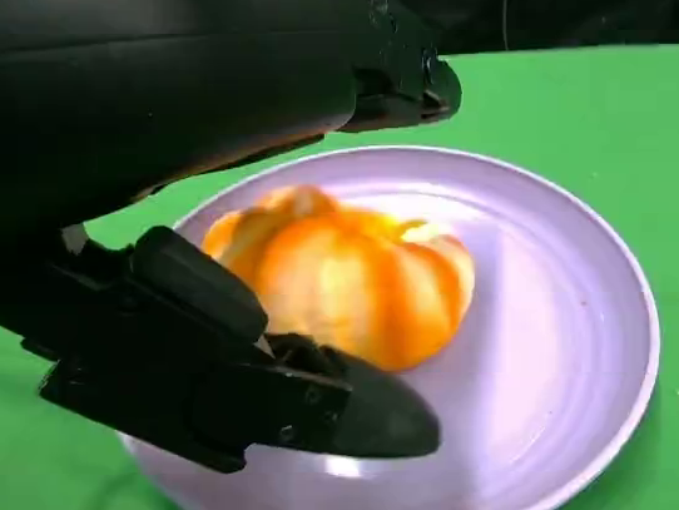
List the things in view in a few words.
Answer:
Black gripper, pale purple plate, orange pumpkin-like object, green surface
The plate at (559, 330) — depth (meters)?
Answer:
0.19
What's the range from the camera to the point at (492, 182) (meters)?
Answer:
0.25
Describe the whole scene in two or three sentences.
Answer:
A black robotic gripper reaches in from the left over a pale purple plate. On the plate sits a rounded, ribbed orange object that looks like a small pumpkin. The plate rests on a bright green surface, with a dark background at the top.
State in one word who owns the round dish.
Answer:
Unknown
